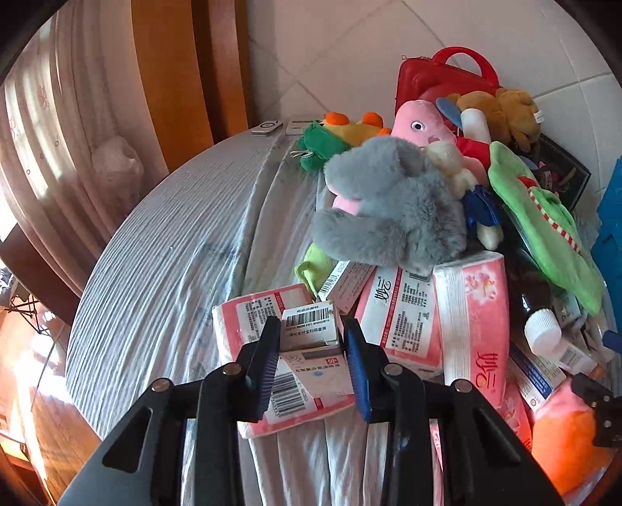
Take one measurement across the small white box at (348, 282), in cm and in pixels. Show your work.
Physical span ~ 3.1 cm
Edge pixels: (331, 272), (361, 291)
Span in pixels = sqrt((361 - 331)**2 + (291 - 272)**2) = 36 px
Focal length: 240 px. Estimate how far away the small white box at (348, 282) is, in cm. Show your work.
Depth = focal length * physical span / span in pixels = 240 * 3.1 / 36 = 20.7 cm
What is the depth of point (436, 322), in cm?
17.0
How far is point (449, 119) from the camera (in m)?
0.286
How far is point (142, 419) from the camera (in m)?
0.046
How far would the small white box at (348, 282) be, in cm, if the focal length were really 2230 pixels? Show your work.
Depth = focal length * physical span / span in pixels = 2230 * 3.1 / 36 = 192.0 cm
